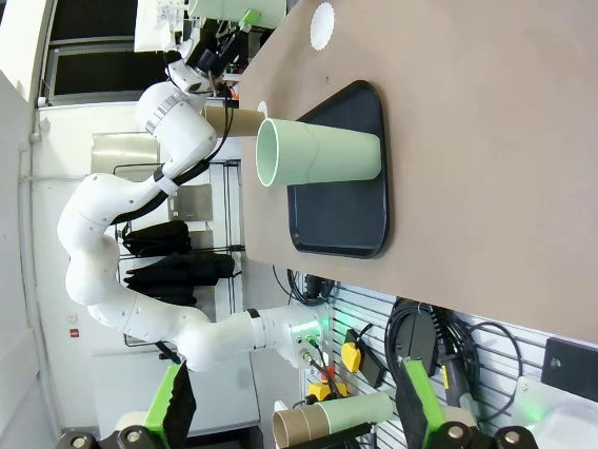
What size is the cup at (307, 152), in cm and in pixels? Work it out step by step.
Real size ≈ 17.0 cm
Endpoints: (256, 152), (380, 152)
Size in pixels = 380 - 256 = 124 px
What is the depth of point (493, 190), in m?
0.332
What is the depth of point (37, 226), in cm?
351.3
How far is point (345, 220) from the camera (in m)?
0.609
